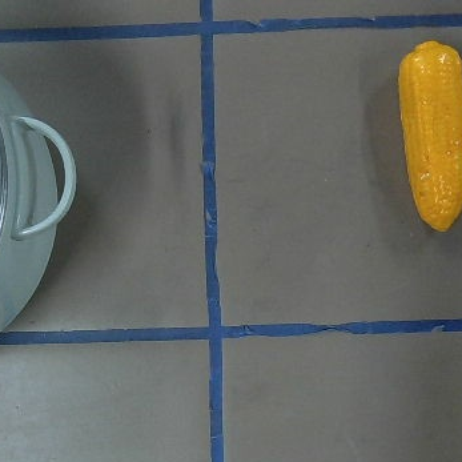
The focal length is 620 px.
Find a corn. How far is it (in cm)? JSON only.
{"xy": [434, 133], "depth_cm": 44.7}
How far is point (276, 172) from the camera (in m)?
0.484
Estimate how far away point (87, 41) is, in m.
0.480
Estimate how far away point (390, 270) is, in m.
0.487
